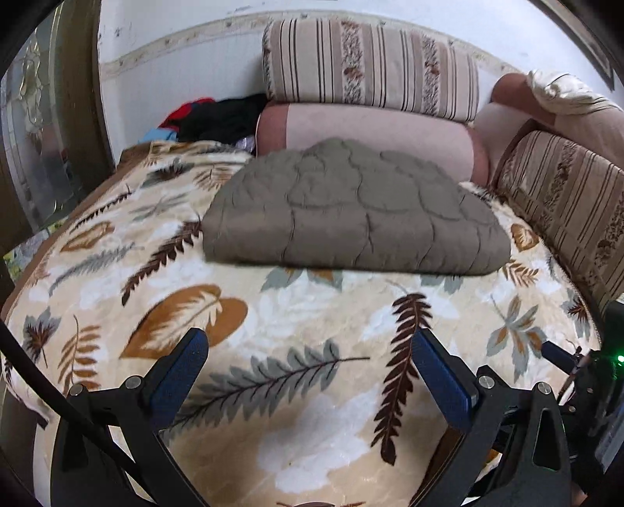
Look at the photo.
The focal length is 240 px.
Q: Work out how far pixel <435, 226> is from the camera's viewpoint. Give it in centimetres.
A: Roughly 31 cm.
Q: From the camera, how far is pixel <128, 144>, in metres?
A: Roughly 0.87 m.
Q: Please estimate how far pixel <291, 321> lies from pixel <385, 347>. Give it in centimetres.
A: Roughly 11 cm.
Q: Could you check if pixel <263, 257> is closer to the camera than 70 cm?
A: Yes.
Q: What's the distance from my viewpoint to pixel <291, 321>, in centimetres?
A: Roughly 28 cm.
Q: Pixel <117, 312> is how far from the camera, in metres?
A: Roughly 0.25 m.
